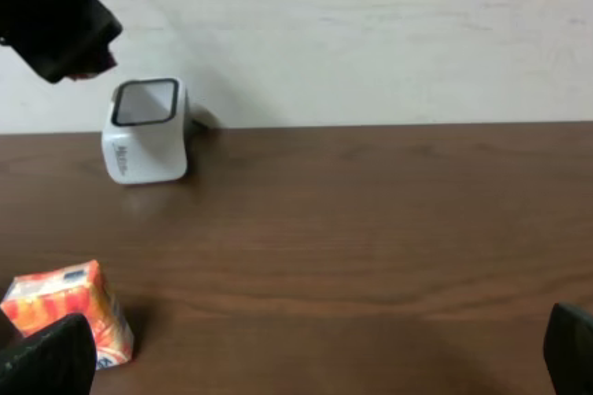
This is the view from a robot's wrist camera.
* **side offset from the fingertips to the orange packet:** left: 146mm
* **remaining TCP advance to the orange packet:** 133mm
